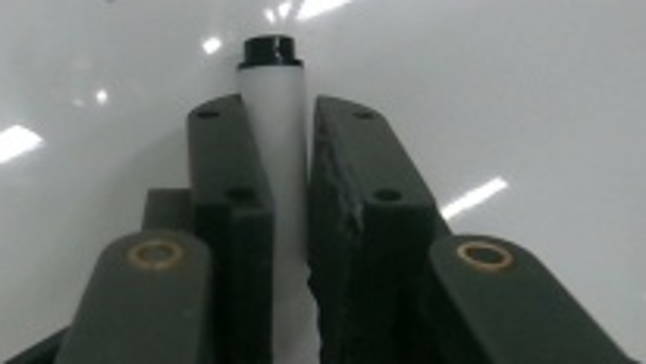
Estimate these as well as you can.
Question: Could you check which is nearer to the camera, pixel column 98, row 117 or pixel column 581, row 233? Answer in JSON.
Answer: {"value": "pixel column 98, row 117"}

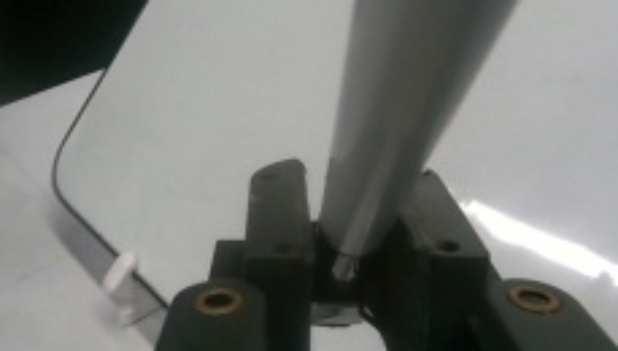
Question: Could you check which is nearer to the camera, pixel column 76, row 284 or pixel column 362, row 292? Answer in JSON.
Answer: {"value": "pixel column 362, row 292"}

